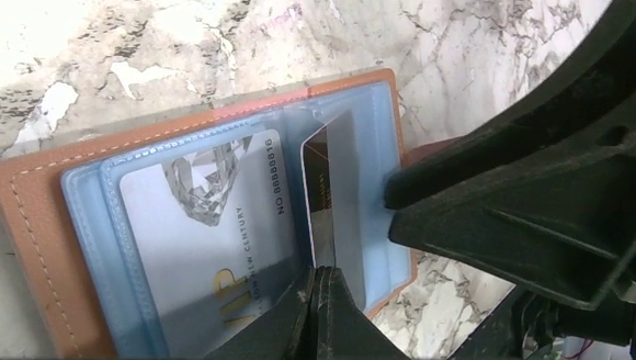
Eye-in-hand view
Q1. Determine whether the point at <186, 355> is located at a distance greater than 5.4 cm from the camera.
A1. Yep

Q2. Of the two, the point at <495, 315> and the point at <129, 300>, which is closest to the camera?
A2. The point at <129, 300>

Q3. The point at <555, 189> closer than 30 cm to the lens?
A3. Yep

